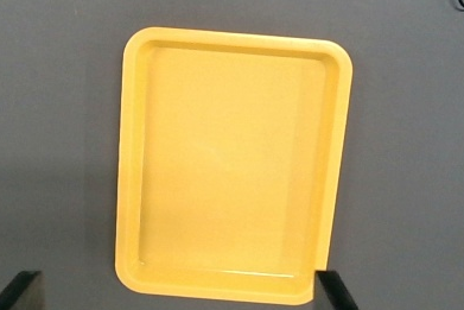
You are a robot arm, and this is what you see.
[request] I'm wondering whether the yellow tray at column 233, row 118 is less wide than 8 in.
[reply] no
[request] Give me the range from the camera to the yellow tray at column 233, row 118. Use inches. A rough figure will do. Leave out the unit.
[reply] 22
